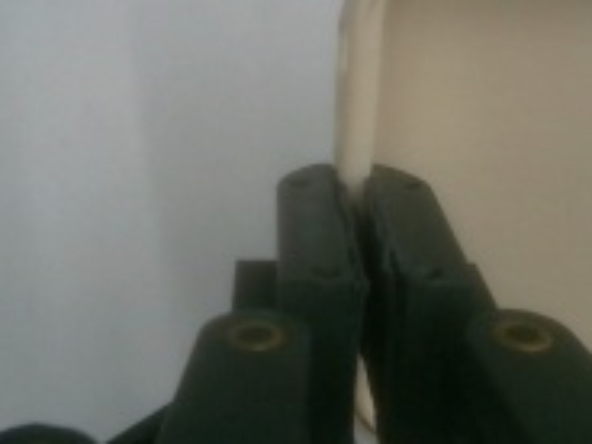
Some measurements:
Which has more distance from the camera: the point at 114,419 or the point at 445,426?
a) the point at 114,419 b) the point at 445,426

a

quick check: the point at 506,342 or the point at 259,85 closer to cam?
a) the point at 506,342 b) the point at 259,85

a

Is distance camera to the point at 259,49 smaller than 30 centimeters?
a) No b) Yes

b

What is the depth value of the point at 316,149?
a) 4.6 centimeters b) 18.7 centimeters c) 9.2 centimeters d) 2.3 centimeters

b

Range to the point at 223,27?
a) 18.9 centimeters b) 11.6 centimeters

a

